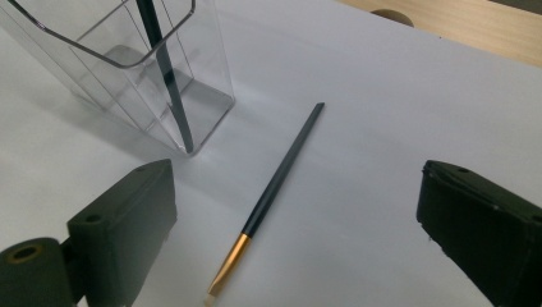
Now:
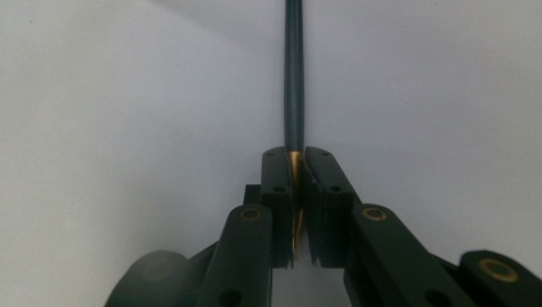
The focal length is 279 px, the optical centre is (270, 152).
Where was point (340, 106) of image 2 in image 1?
[304, 252]
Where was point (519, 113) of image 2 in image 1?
[425, 253]
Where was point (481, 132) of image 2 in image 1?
[403, 268]
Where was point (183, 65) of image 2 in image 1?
[194, 224]
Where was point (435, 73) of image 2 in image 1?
[365, 227]
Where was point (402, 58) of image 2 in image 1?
[342, 217]
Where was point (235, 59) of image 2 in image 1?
[231, 220]
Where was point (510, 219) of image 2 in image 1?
out of view
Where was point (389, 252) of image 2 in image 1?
on the gripper
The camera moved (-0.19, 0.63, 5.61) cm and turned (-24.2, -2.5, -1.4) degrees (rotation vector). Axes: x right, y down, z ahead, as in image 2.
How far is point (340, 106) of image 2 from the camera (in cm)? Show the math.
Match in image 1: (304, 252)
Lens distortion: small
Corrected for the turn = (304, 252) rotated by (24.2, 2.5, 1.4) degrees = (313, 131)
Shift in x = 313 - 340 = -27 px
Pixels from centre = 313 - 270 = 43 px
Depth = (focal length × move right - pixels from centre × move ahead) / shift = (279 × (-0.19) - 43 × 5.61) / (-27) = (-53.01 - 241.23) / (-27) = -294.24 / (-27) = 10.9 cm
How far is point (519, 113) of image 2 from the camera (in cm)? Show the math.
Match in image 1: (425, 253)
Lens distortion: small
Corrected for the turn = (425, 253) rotated by (24.2, 2.5, 1.4) degrees = (430, 136)
Shift in x = 430 - 519 = -89 px
Pixels from centre = 430 - 270 = 160 px
Depth = (focal length × move right - pixels from centre × move ahead) / shift = (279 × (-0.19) - 160 × 5.61) / (-89) = (-53.01 - 897.6) / (-89) = -950.61 / (-89) = 10.7 cm
